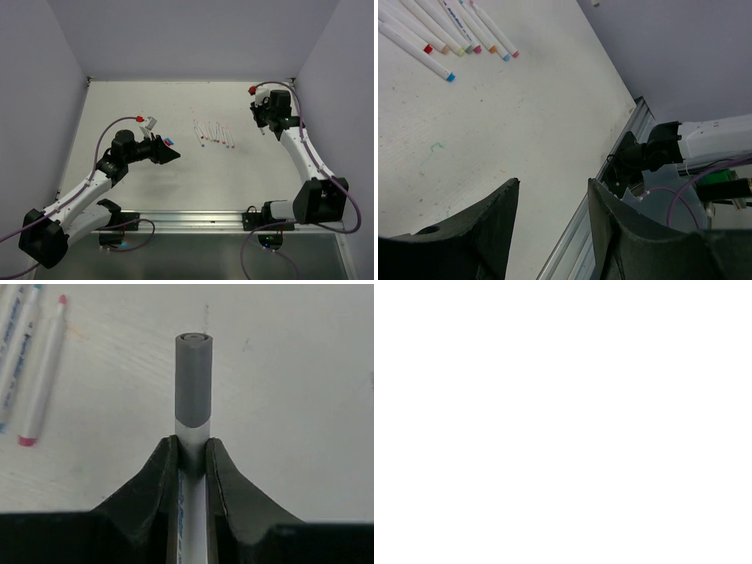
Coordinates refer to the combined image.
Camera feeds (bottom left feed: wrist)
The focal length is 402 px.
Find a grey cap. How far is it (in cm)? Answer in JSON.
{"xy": [193, 377], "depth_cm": 12.7}
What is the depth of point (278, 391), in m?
0.33
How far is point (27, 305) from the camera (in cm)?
28.7
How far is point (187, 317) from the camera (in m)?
0.31
